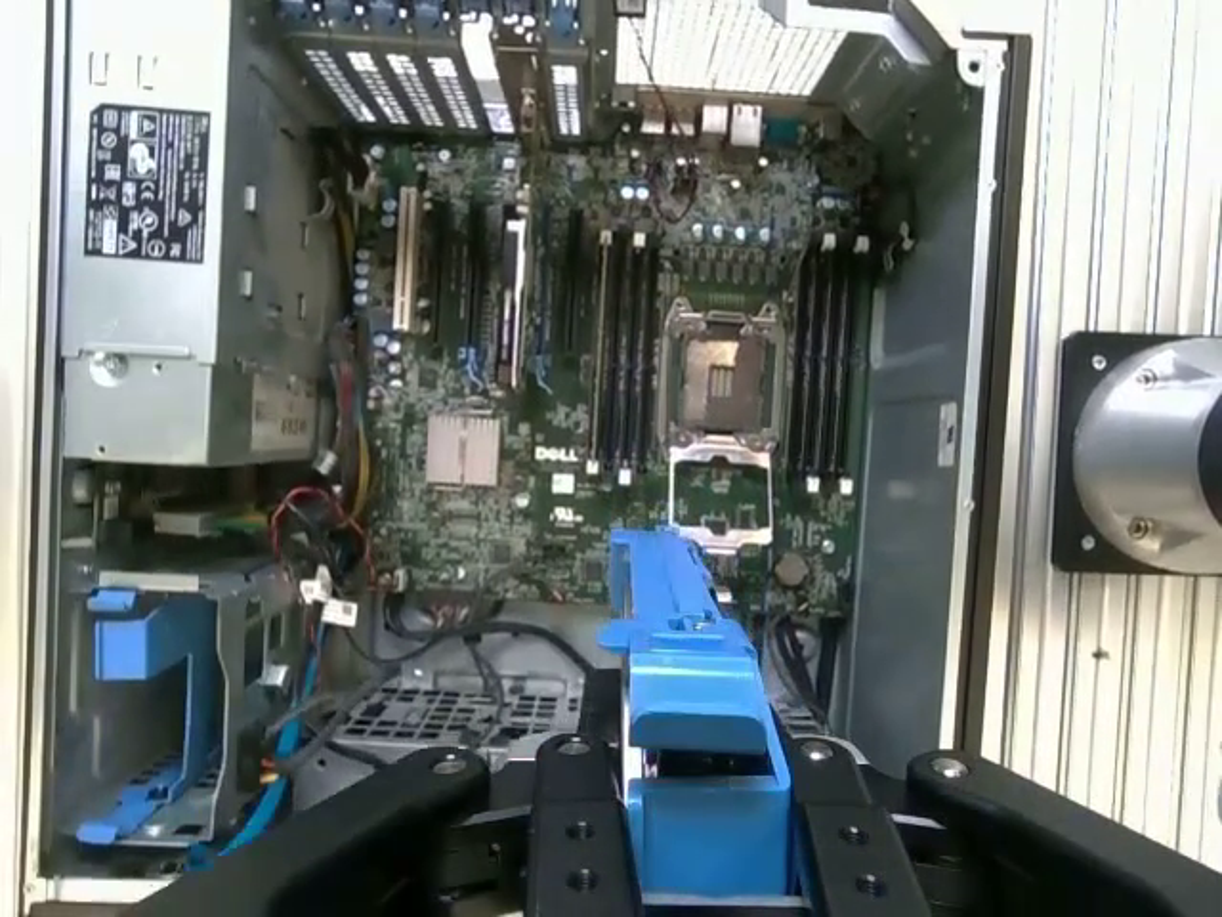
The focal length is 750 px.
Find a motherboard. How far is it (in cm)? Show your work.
Pixel: (617, 329)
Edge pixels: (610, 528), (614, 144)
Span in the image = √((614 − 610)² + (528 − 144)²) = 384 px
Real span ≈ 23.7 cm
Depth = focal length × real span ÷ span in the image = 750 × 23.7 ÷ 384 = 46.3 cm
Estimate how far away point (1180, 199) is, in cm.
49.4
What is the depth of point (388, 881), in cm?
8.9
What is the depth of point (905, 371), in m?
0.418
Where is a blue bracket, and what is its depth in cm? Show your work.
Pixel: (711, 831)
Edge pixels: (628, 723), (766, 701)
Span in the image = √((766 − 628)² + (723 − 701)²) = 140 px
Real span ≈ 1.9 cm
Depth = focal length × real span ÷ span in the image = 750 × 1.9 ÷ 140 = 10.2 cm
